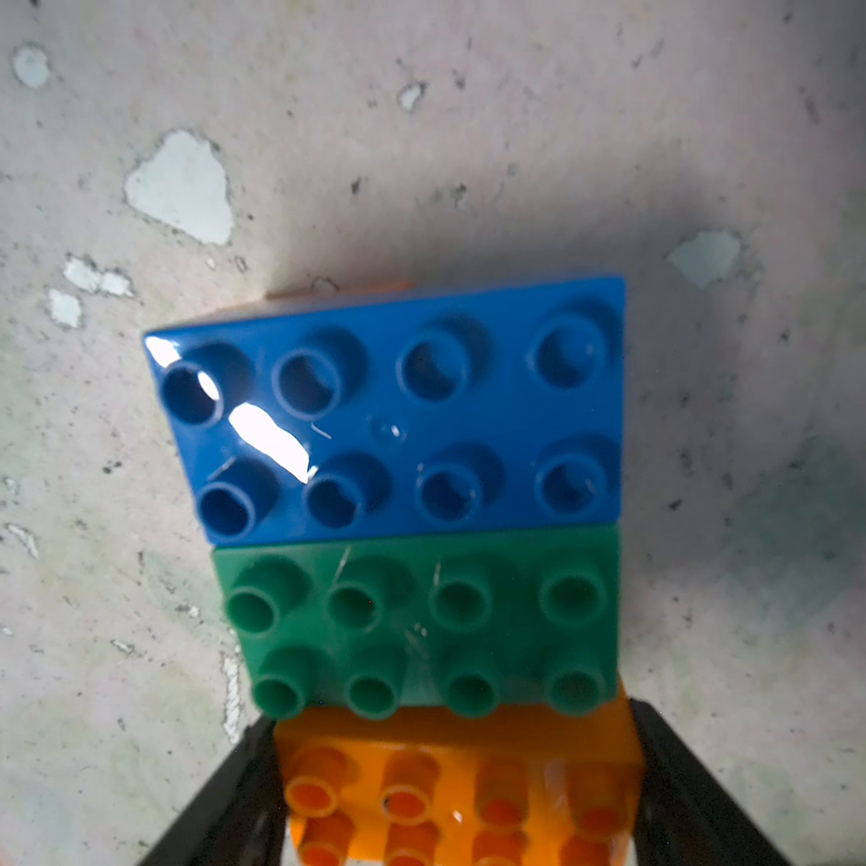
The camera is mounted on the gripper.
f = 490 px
(1) The green brick seen at (417, 622) is how far from the camera?
(a) 10.9 cm
(b) 7.6 cm
Solution: (b) 7.6 cm
(2) Give me the depth of the orange brick seen at (455, 787).
(a) 12.8 cm
(b) 8.3 cm
Solution: (b) 8.3 cm
(3) Measure how far the green brick seen at (417, 622) sits above or below the gripper's centerline in the wrist view.
(a) 3.1 cm down
(b) 3.1 cm up
Solution: (b) 3.1 cm up
(4) How far away does the blue brick seen at (388, 412) sit from the point where this was shot?
(a) 6.6 cm
(b) 11.4 cm
Solution: (a) 6.6 cm
(5) To get the tool pointing straight at the blue brick seen at (388, 412), which way do I go and by how much?
(a) 0.8 cm to the left and 6.2 cm down
(b) 0.8 cm to the left and 6.2 cm up
Solution: (b) 0.8 cm to the left and 6.2 cm up
